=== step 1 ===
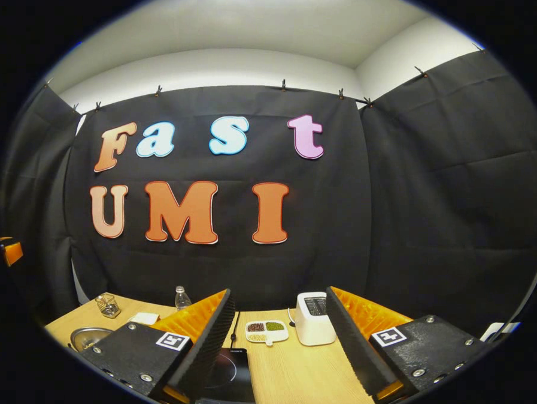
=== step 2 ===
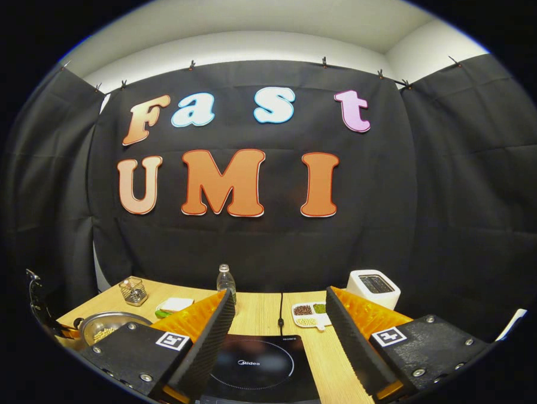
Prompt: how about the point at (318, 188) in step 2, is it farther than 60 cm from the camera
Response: Yes.

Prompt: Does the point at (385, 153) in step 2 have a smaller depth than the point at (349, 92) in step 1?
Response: Yes.

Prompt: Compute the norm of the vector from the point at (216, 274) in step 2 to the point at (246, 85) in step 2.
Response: Around 104.6 cm.

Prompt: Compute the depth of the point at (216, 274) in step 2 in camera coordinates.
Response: Around 78.5 cm.

